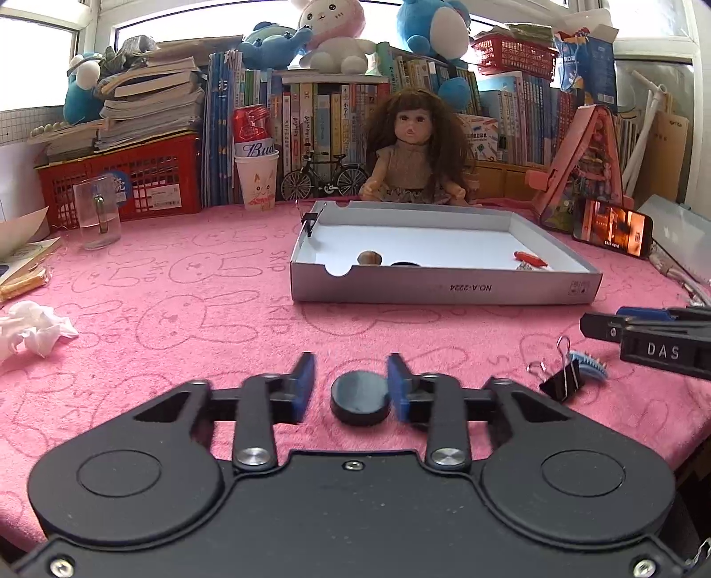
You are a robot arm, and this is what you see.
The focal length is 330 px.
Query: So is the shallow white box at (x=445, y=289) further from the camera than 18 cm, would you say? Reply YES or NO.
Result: YES.
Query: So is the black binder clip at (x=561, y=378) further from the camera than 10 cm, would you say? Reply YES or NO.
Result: YES.
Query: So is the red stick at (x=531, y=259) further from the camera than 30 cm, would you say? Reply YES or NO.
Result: YES.
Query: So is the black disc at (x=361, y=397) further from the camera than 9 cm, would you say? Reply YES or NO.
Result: YES.
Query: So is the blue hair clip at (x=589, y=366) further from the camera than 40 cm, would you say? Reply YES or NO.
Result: NO.
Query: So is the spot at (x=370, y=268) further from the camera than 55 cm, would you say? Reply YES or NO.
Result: NO.
